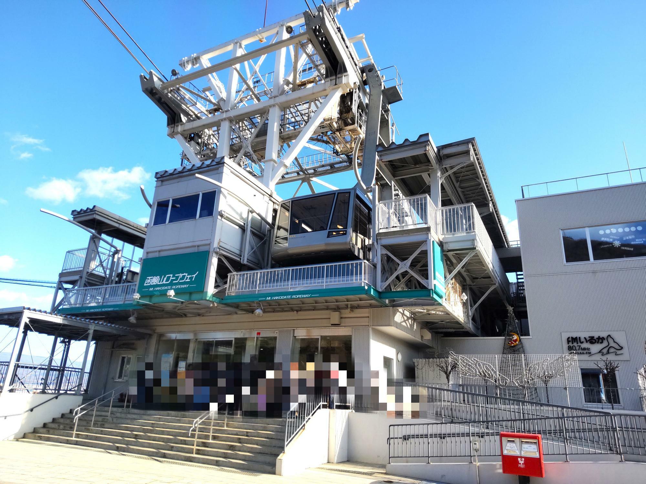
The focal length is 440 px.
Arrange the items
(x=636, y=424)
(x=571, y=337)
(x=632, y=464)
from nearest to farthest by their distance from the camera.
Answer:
(x=632, y=464) < (x=636, y=424) < (x=571, y=337)

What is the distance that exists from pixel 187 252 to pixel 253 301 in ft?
11.6

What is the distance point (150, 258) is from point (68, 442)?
7.26 m

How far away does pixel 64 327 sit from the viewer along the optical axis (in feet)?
61.4

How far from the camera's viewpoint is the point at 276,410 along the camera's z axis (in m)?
13.7

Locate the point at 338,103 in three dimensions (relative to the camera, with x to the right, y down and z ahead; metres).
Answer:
(0.89, -7.74, 24.36)

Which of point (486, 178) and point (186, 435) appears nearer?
point (186, 435)

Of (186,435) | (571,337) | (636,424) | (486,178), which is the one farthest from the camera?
(486,178)

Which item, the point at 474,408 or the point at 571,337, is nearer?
the point at 474,408

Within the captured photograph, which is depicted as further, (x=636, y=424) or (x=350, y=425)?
(x=350, y=425)

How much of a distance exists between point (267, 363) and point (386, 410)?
477 cm

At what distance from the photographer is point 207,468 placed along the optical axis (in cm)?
1105

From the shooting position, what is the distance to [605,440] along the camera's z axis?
10.8m

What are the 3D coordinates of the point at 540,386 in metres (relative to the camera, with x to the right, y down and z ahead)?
(8.05, 5.37, 16.14)

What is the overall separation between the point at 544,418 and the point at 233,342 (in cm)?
1226

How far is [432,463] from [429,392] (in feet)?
9.13

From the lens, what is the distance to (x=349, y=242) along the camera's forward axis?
16.5 metres

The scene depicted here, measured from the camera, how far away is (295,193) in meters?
27.1

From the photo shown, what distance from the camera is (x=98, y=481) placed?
8500mm

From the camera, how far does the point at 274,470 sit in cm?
1066

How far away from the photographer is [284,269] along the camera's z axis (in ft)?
54.2

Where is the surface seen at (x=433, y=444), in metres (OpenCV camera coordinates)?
(3.00, 5.50, 11.84)

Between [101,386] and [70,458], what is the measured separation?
10.5 metres
